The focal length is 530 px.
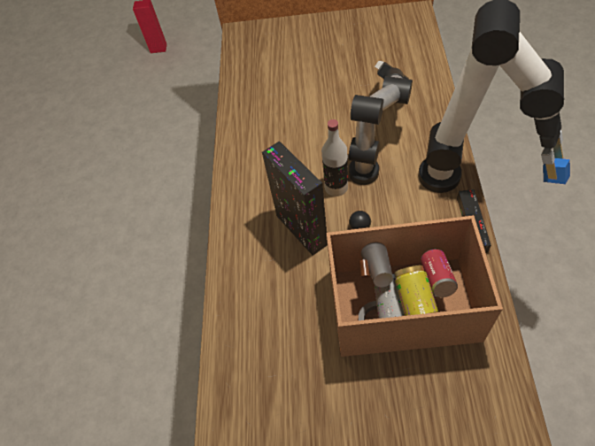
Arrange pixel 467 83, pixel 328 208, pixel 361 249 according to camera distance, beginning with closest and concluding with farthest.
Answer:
1. pixel 467 83
2. pixel 361 249
3. pixel 328 208

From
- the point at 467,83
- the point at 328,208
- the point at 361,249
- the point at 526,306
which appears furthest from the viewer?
the point at 526,306

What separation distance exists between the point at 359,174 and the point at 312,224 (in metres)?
0.330

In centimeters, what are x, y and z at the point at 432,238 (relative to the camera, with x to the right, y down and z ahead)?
(36.4, 4.2, 145.3)

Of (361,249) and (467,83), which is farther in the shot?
(361,249)

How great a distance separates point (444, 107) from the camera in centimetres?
188.7

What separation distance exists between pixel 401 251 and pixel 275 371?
477 millimetres

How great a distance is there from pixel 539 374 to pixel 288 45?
170.5 centimetres

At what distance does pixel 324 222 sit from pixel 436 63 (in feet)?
2.913

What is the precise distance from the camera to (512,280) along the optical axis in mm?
2486

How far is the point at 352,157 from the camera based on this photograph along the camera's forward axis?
165.3cm

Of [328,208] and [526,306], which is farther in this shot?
[526,306]

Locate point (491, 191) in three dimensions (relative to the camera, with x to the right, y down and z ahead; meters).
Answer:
(0.992, -0.160, 2.757)

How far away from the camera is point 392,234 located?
141.7cm

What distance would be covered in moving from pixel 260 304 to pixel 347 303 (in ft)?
0.820

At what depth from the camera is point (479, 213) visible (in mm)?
1596

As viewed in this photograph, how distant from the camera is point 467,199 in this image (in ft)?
5.337

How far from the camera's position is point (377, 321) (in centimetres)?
125.8

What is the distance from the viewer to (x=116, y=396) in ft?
7.762

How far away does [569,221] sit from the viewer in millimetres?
2623

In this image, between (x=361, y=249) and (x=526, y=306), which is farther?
(x=526, y=306)

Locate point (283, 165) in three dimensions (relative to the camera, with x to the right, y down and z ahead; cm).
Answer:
(-3.6, -15.3, 140.9)

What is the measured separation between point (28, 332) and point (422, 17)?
90.63 inches
